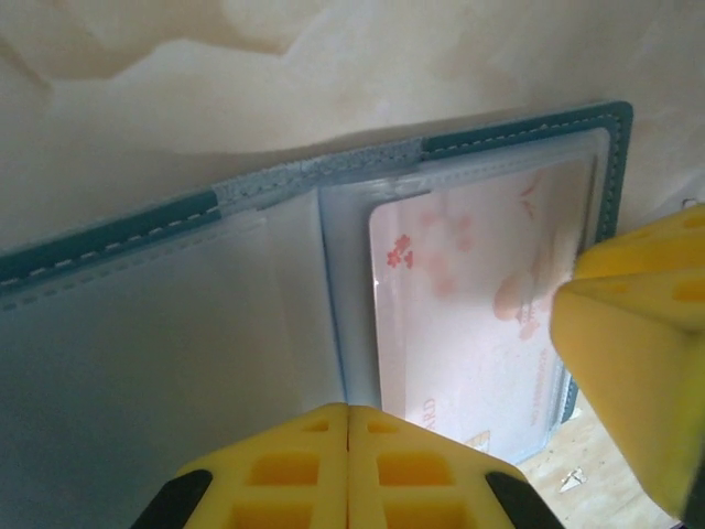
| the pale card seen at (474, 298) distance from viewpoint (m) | 0.09 |
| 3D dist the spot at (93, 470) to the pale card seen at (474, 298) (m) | 0.08 |
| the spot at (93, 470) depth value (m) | 0.08 |
